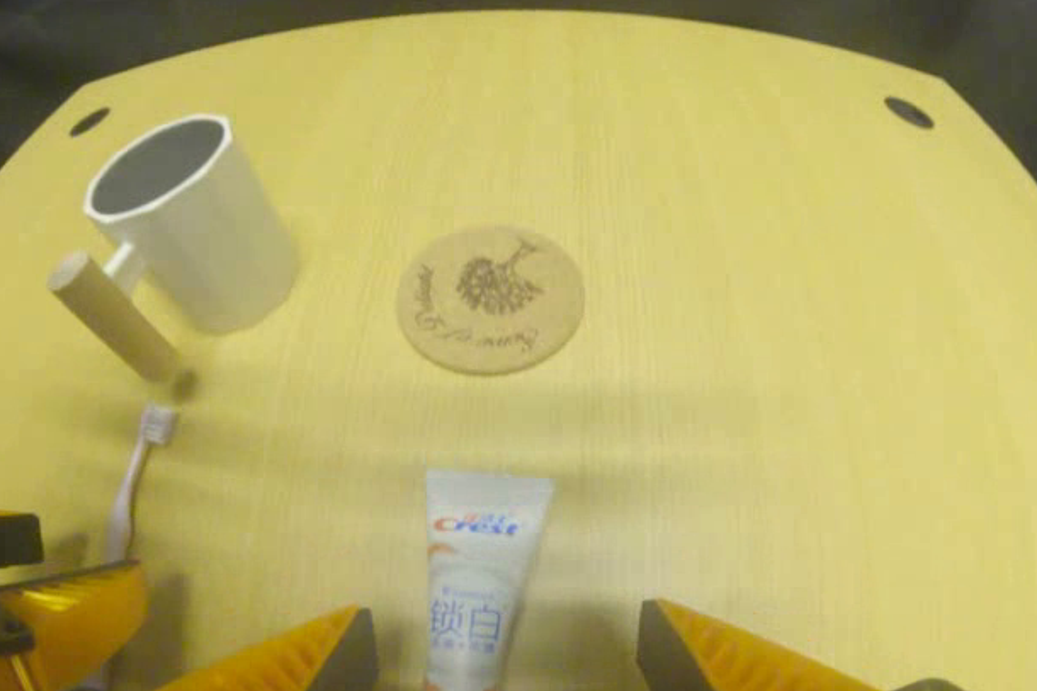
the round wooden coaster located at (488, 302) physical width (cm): 9.6
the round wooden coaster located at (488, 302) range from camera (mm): 278
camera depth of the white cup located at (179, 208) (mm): 188
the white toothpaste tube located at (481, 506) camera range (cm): 21.1
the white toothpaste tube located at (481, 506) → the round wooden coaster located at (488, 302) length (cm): 12.2
